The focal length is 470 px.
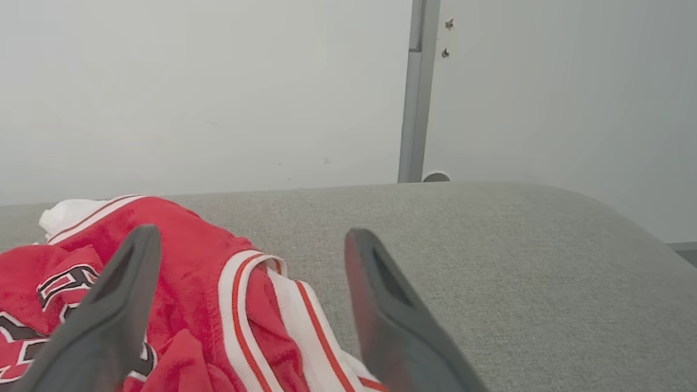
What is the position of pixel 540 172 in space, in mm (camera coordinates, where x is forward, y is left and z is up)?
(736, -267, 35)

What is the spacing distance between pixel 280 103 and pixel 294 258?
286mm

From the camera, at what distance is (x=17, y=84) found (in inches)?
19.30

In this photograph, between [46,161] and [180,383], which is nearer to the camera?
[180,383]

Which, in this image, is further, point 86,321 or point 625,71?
point 625,71

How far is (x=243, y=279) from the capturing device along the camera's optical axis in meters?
0.251

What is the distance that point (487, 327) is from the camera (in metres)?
0.308

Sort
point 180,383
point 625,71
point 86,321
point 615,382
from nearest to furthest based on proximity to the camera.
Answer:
point 86,321, point 180,383, point 615,382, point 625,71

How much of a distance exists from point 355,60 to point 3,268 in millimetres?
446

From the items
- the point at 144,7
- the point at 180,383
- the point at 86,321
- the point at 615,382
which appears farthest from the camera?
the point at 144,7

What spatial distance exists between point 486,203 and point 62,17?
1.608 ft

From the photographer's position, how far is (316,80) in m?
0.577

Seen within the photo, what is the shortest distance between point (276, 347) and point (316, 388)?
0.085 feet

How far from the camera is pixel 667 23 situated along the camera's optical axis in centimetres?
67.2

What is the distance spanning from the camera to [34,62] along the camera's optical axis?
483 mm

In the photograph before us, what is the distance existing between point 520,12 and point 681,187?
399mm

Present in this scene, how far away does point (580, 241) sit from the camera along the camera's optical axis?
0.405 metres

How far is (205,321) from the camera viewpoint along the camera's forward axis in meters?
0.238

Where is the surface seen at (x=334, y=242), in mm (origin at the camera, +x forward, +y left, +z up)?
(371, 12, -36)

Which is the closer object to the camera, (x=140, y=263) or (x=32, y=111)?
(x=140, y=263)

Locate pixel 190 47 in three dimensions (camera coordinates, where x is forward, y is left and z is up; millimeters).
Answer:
(520, 185, 176)

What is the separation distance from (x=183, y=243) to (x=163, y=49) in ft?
1.114

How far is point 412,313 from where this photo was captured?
0.281ft
